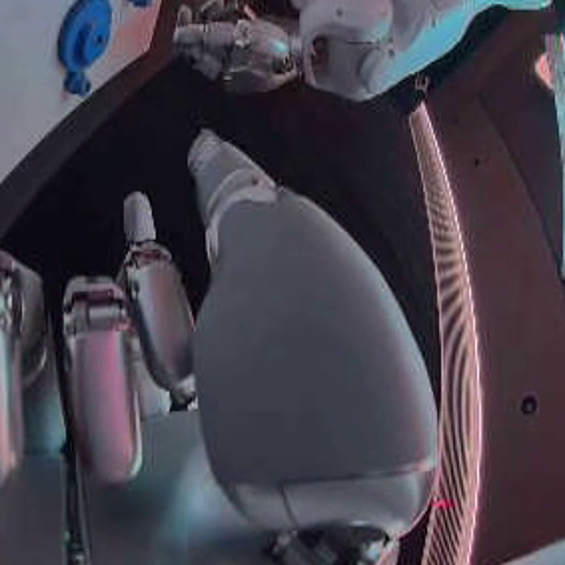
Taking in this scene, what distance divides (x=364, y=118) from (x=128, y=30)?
1638mm

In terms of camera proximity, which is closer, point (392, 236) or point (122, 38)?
point (122, 38)

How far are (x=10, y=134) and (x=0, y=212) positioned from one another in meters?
0.088

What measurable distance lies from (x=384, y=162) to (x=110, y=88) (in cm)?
157.1

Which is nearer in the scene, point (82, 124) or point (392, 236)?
point (82, 124)

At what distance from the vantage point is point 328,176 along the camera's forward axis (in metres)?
1.154

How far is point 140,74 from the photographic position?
1.062 feet

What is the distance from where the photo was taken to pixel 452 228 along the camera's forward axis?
1.533 meters

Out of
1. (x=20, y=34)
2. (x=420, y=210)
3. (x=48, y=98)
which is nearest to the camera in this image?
(x=20, y=34)

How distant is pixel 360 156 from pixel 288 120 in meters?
0.478

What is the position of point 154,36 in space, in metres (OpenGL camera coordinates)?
(-0.169, 0.285, -0.286)

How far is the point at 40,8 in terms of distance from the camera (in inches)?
3.43

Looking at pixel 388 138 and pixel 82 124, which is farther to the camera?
pixel 388 138

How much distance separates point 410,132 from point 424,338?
146.1 centimetres

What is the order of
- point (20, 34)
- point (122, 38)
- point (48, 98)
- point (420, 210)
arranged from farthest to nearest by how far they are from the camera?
point (420, 210) → point (122, 38) → point (48, 98) → point (20, 34)

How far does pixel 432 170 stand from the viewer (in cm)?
179.0

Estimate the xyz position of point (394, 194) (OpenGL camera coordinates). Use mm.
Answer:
(661, 386, -1486)

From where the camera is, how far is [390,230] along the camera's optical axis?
134.0 cm

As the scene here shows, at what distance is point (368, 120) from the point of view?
159.7 centimetres

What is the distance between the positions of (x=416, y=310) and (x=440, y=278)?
0.340m

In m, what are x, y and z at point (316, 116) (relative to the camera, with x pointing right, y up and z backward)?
(0.194, 0.651, -1.248)

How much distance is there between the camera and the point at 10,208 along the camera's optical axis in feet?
0.584

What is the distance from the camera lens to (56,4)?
0.098 metres
